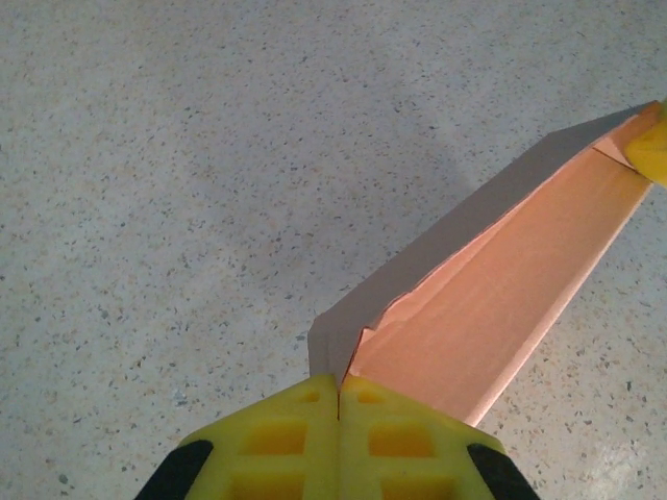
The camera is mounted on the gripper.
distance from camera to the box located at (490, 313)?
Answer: roughly 14.3 cm
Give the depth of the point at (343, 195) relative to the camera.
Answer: roughly 28.2 cm
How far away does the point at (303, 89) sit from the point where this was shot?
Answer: roughly 33.2 cm
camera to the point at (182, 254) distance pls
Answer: roughly 26.0 cm
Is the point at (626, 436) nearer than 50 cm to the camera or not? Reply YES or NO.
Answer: YES
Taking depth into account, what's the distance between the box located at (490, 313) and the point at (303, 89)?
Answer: roughly 25.7 cm
